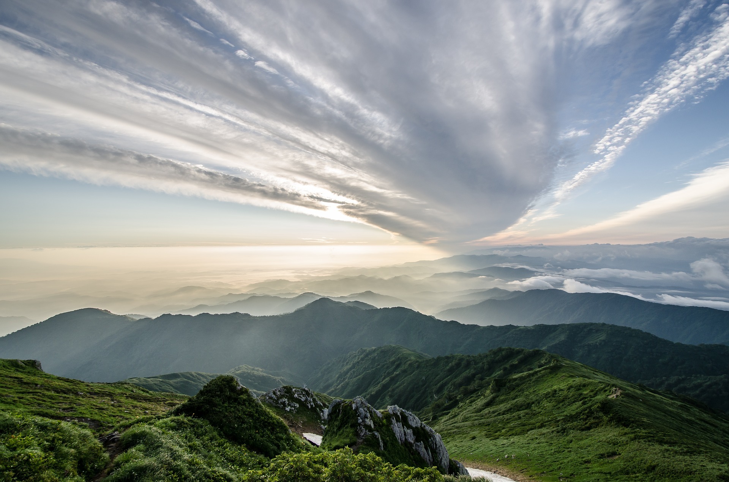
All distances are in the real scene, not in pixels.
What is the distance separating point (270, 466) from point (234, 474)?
3195mm

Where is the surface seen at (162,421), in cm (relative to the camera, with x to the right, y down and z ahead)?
(-1733, 1552, 2408)

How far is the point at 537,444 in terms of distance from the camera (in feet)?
229

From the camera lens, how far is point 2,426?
1608 centimetres

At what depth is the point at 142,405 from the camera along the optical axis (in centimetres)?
5528

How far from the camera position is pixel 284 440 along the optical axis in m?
32.0

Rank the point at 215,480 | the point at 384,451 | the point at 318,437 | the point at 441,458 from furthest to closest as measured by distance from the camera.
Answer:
the point at 318,437 > the point at 441,458 > the point at 384,451 > the point at 215,480

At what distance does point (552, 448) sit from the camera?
64938 millimetres

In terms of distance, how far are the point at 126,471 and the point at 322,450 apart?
29805 mm

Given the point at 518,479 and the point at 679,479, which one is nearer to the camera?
the point at 679,479

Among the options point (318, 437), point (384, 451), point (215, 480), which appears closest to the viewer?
point (215, 480)

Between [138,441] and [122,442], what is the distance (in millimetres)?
1049

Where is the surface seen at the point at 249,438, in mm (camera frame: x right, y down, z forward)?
(-11710, 20206, 28641)

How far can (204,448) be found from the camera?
76.7 ft

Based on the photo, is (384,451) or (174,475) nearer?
(174,475)

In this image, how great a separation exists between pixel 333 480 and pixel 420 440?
4236cm

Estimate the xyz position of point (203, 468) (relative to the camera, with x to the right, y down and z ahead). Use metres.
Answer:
(-10.95, 15.48, 19.12)

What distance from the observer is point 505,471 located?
59406mm

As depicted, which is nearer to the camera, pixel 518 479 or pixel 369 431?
pixel 369 431

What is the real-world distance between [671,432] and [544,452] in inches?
1196

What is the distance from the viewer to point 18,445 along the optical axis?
14.9 meters

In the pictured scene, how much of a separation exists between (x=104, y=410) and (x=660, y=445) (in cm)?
10216

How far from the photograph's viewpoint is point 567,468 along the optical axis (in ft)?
178
